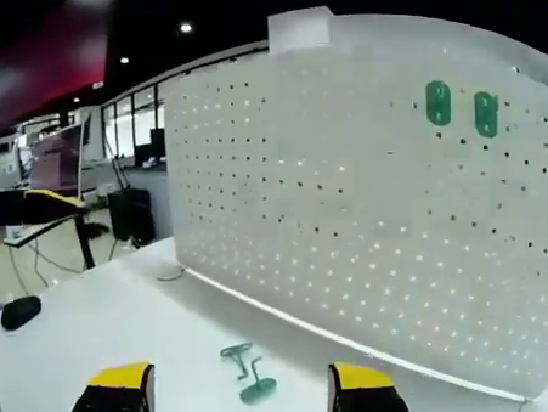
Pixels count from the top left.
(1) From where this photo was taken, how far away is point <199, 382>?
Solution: Close to 9.3 inches.
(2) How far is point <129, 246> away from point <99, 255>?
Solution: Approximately 13.7 inches.
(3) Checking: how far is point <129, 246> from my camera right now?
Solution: Around 91.8 inches.
